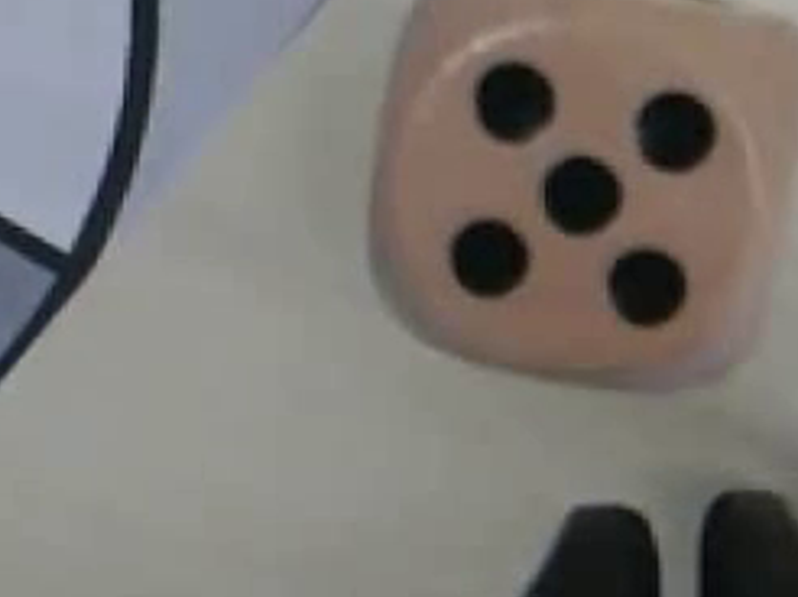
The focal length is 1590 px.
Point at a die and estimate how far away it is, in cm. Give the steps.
Position in the image: (592, 134)
Edges: (381, 145), (784, 212)
Apparent span = sqrt((784 - 381)^2 + (212 - 145)^2) = 409 px
Actual span ≈ 2.9 cm
Depth = focal length * actual span / apparent span = 1590 * 2.9 / 409 = 11.3 cm
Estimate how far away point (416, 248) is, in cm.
11.3
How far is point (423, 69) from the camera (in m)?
0.112
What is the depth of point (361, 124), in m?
0.140
